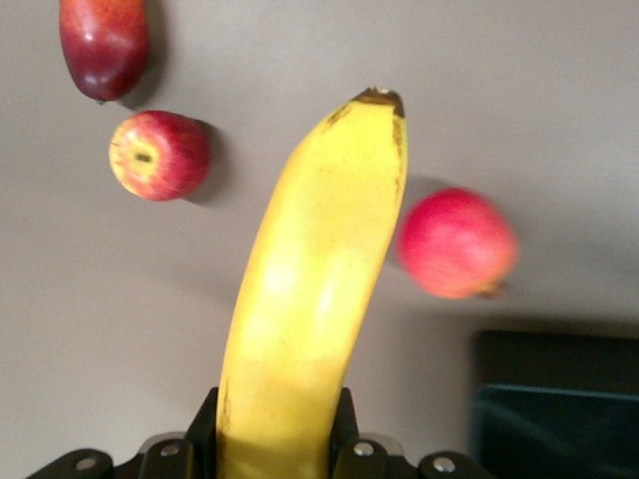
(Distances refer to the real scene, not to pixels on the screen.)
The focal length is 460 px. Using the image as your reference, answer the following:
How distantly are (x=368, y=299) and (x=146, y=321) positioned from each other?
0.384 metres

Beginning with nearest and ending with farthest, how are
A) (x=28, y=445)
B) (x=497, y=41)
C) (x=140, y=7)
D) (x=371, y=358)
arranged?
(x=497, y=41) < (x=140, y=7) < (x=371, y=358) < (x=28, y=445)

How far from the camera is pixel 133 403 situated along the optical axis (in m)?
0.478

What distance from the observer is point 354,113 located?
0.380ft

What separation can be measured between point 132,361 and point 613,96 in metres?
0.478

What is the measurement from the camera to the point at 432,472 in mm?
105

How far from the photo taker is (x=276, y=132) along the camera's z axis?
1.225ft

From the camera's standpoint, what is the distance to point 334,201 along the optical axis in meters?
0.112

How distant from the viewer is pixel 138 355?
461 millimetres

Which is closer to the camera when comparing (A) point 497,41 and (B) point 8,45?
(A) point 497,41

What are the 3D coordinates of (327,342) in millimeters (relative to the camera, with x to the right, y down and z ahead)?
(2, 26, 115)

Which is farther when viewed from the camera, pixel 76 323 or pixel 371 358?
pixel 76 323

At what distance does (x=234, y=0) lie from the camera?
0.357 meters

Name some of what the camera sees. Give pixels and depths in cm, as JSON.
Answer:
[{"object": "red-and-yellow mango", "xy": [103, 29], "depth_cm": 33.5}, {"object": "black box", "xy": [573, 427], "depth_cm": 37.4}, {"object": "long yellow banana", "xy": [315, 288], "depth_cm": 11.3}, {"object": "pinkish-red apple", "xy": [457, 242], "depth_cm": 29.3}]

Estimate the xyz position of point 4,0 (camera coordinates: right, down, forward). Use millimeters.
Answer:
(-279, -212, 401)

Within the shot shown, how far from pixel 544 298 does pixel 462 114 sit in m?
0.156

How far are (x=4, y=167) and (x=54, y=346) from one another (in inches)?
7.70

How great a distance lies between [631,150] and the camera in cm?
32.0
